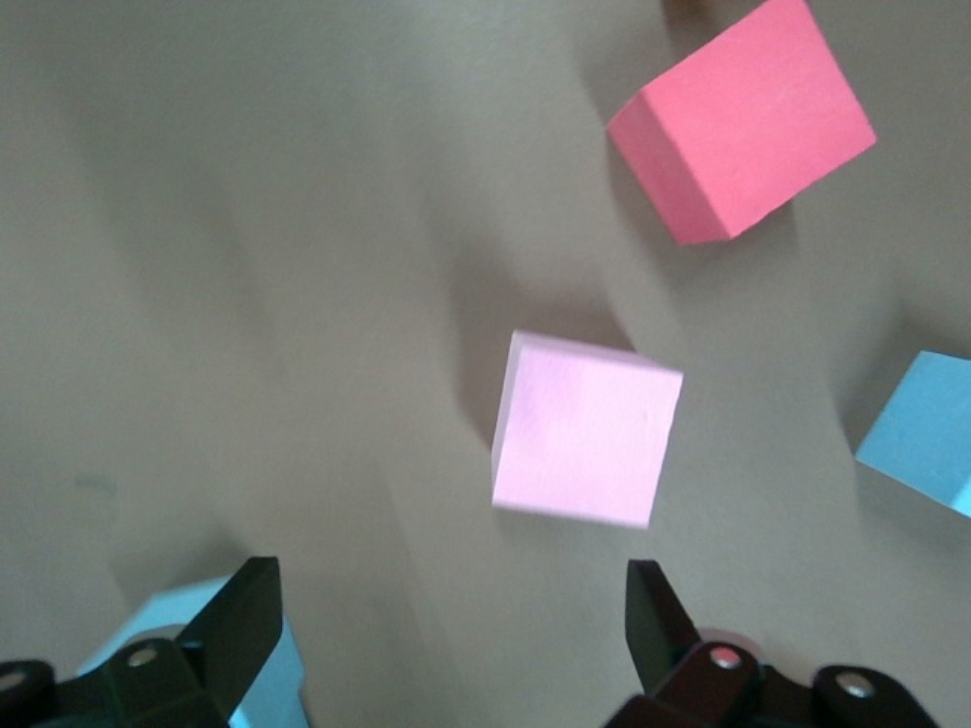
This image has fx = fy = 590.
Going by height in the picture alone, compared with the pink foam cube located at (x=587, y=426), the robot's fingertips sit lower.
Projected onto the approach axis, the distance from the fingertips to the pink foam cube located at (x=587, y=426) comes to 5.3cm.
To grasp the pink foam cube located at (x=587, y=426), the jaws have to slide right.
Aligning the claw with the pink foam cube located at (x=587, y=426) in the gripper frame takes 4.6cm right and 3.7cm up.
